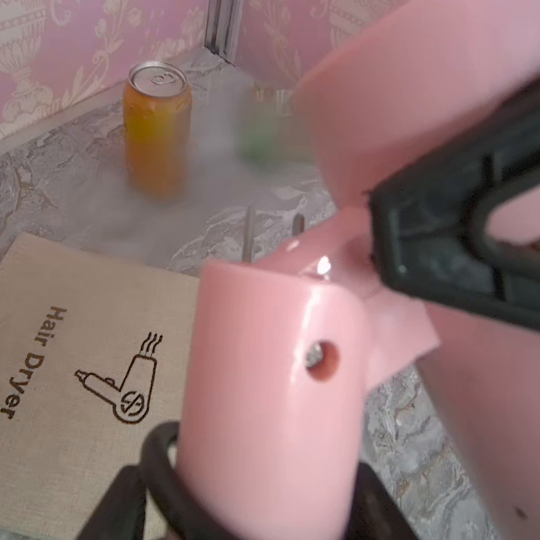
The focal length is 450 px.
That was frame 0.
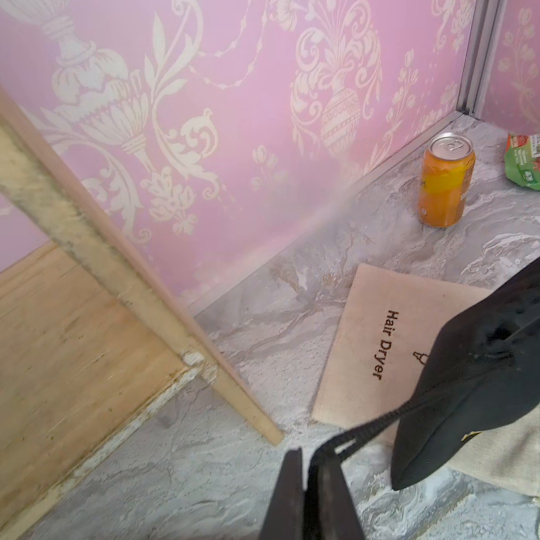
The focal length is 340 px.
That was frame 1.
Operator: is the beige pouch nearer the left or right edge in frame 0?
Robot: left
